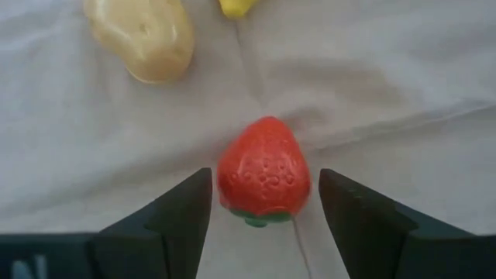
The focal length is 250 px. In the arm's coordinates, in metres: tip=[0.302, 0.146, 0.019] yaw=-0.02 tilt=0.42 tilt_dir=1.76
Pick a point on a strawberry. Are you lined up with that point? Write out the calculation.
Strawberry: at (264, 173)
Going straight down, the gripper lands at: (270, 182)
Offset right in the picture ≈ -0.003 m
Offset up in the picture ≈ 0.004 m
Picture right, in the arm's axes = (cos(yaw), sin(yaw)) = (cos(-0.02), sin(-0.02)) = (1.000, -0.020)
Picture up, in the arm's axes = (-sin(yaw), cos(yaw)) = (0.020, 1.000)
Move = offset right × picture right + offset up × picture up = -0.003 × (1.000, -0.020) + 0.004 × (0.020, 1.000) = (-0.003, 0.004) m
Goal = tip + move = (0.302, 0.146) + (-0.003, 0.004) = (0.299, 0.150) m
Length of the move = √((-0.003)² + 0.004²) = 0.005 m
Lined up (within 0.02 m)? 0.005 < 0.02, so yes
